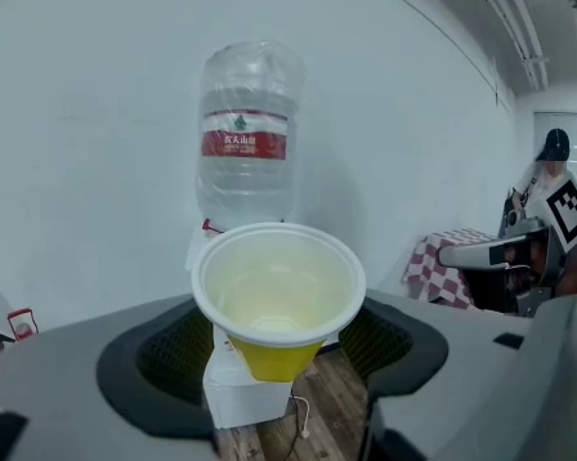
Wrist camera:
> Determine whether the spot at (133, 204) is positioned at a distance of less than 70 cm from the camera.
Yes
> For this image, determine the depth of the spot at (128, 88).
36.9 cm
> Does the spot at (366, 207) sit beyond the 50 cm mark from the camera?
Yes
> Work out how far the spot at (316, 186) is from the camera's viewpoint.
70.6 cm
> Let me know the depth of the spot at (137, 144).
44.4 cm
